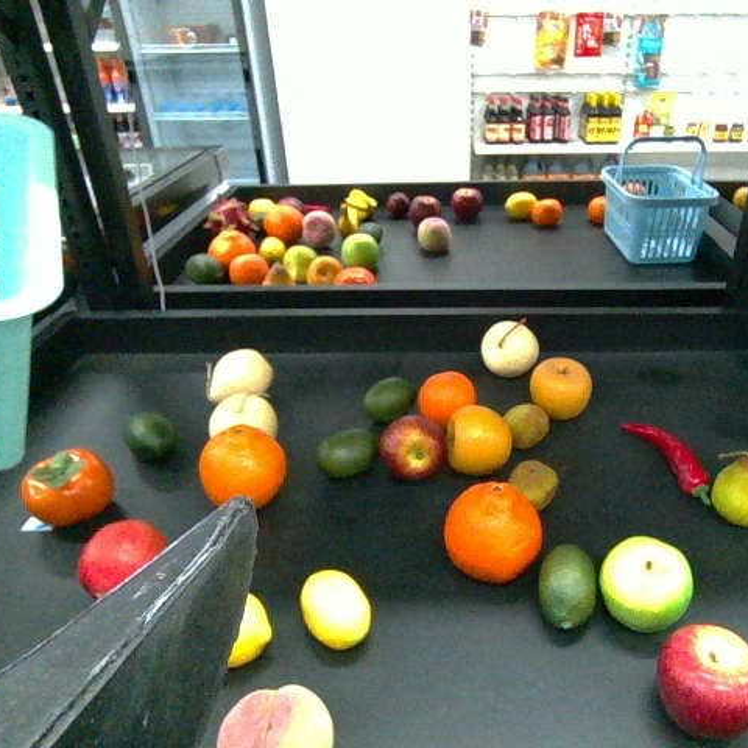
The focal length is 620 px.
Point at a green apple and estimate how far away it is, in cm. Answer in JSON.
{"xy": [645, 575], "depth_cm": 56.5}
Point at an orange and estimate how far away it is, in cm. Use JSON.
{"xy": [493, 529], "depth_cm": 60.3}
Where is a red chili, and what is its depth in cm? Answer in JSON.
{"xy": [694, 482], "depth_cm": 73.0}
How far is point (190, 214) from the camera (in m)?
1.510
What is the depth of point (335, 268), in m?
1.291
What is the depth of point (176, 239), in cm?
133.7
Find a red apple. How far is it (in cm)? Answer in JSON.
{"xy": [413, 443], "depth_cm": 75.3}
